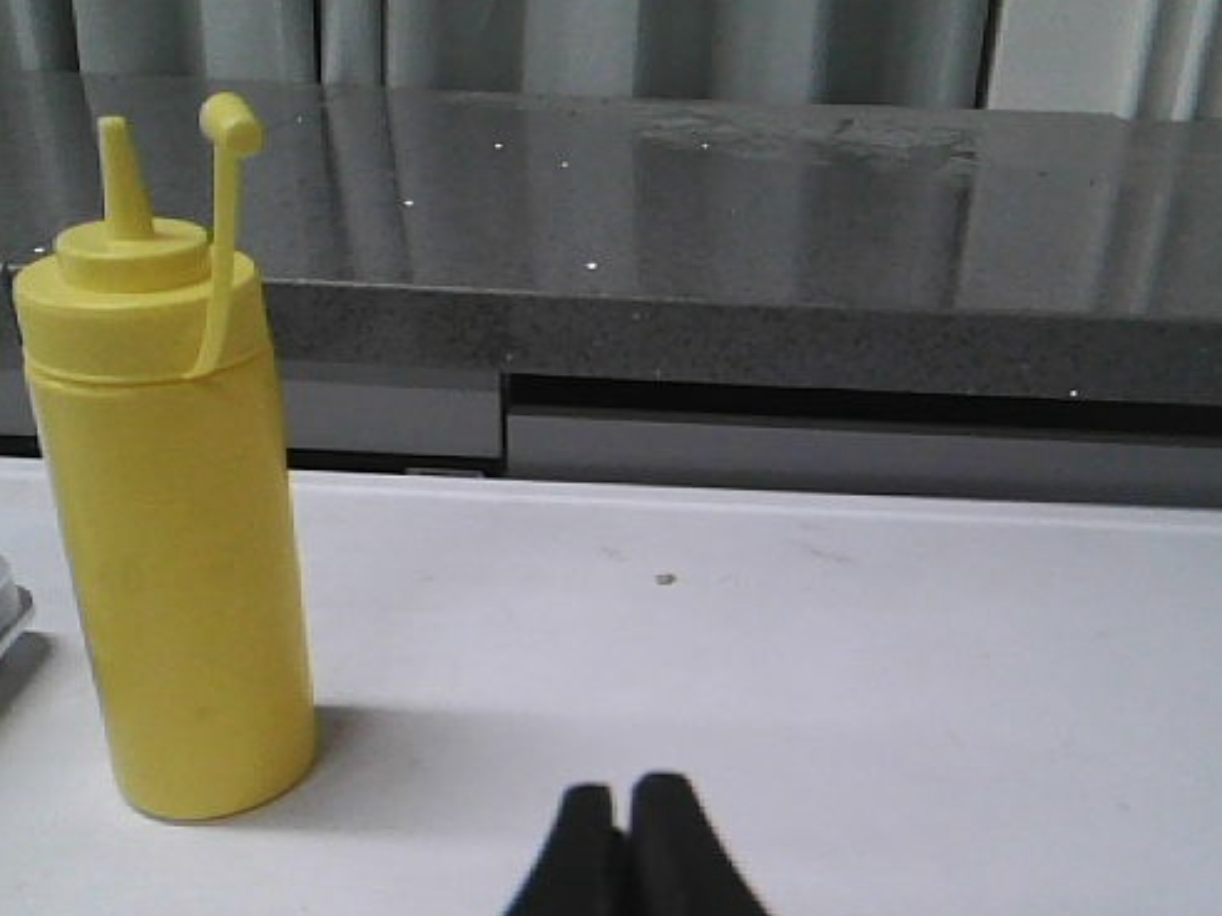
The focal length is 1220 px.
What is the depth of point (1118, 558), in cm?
54.1
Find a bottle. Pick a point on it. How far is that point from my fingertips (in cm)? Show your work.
Where the fingertips would meet: at (657, 875), depth ≈ 11.7 cm
Bottle: at (143, 319), depth ≈ 30.1 cm
Ahead = object depth − fingertip depth = 30.1 − 11.7 = 18.4 cm
Right of the fingertips ≈ -12.1 cm
Down from the fingertips ≈ -8.5 cm
Straight-line distance = √(ahead² + right² + down²) = √(18.4² + (-12.1)² + (-8.5)²) = 23.6 cm
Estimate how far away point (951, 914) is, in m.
0.351
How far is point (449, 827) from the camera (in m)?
0.378
